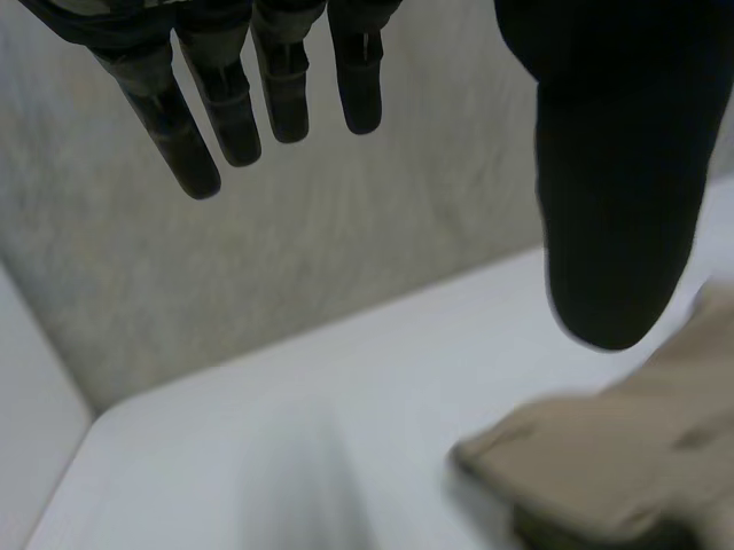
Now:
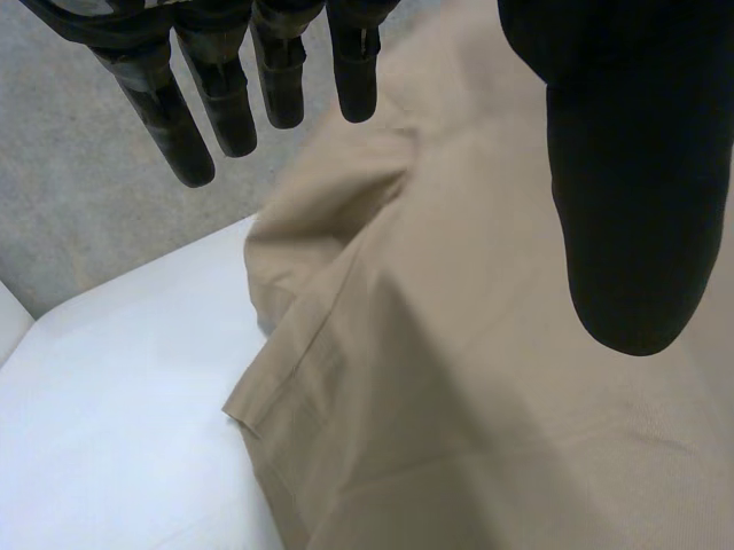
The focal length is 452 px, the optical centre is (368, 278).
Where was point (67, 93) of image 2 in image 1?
[162, 204]
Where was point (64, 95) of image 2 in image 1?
[160, 206]
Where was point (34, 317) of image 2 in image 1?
[97, 414]
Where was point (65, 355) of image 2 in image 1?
[128, 487]
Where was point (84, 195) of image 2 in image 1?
[161, 298]
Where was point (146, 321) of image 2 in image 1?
[214, 460]
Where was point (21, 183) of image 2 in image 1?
[105, 285]
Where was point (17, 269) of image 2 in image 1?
[86, 365]
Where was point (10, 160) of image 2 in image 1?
[100, 263]
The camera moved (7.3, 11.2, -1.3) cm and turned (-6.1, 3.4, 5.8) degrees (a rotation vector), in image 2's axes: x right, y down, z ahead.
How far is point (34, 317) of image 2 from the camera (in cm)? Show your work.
Match in image 1: (97, 414)
Lens distortion: small
Corrected for the turn = (97, 414) rotated by (6.1, -3.4, -5.8) degrees = (81, 395)
Shift in y = 395 − 317 = 78 px
Pixels from centre = 395 − 278 = 117 px
Depth = (focal length × move down − pixels from centre × move ahead) / shift = (452 × 11.2 − 117 × (-1.3)) / 78 = (5062.4 − (-152.1)) / 78 = 5214.5 / 78 = 66.9 cm
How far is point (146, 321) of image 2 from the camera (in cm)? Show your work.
Match in image 1: (214, 460)
Lens distortion: small
Corrected for the turn = (214, 460) rotated by (6.1, -3.4, -5.8) degrees = (207, 425)
Shift in y = 425 − 321 = 104 px
Pixels from centre = 425 − 278 = 147 px
Depth = (focal length × move down − pixels from centre × move ahead) / shift = (452 × 11.2 − 147 × (-1.3)) / 104 = (5062.4 − (-191.1)) / 104 = 5253.5 / 104 = 50.5 cm
